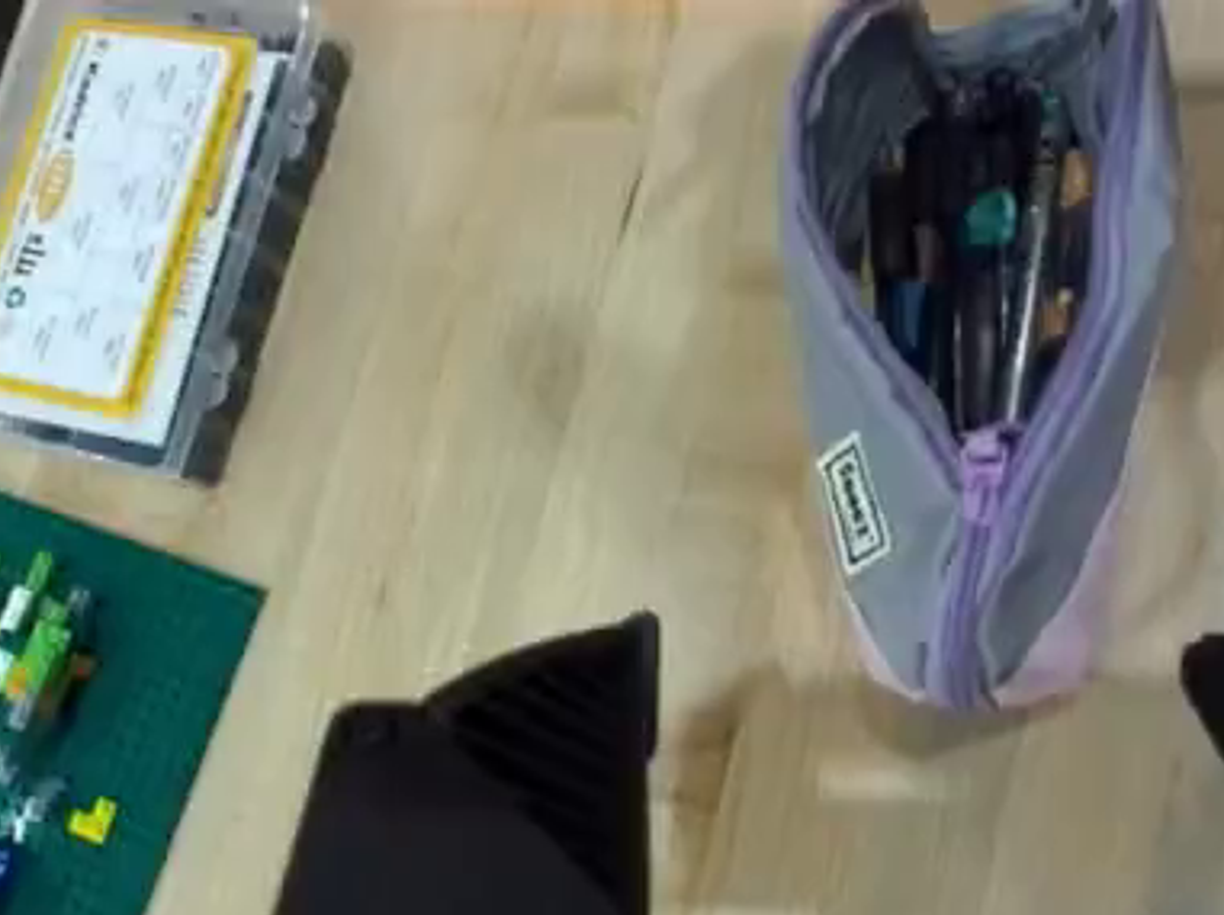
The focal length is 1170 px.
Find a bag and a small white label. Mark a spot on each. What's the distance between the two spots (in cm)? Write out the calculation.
Bag: pixel (971, 515), depth ≈ 31.1 cm
Small white label: pixel (843, 463), depth ≈ 36.2 cm
Gap in the image plane ≈ 3.2 cm
Depth gap = 36.2 − 31.1 = 5.1 cm
Distance = √(gap in the image plane² + depth gap²) = √(3.2² + 5.1²) = 6.0 cm
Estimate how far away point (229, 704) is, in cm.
45.4
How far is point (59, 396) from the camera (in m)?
0.45
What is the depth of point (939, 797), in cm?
38.6
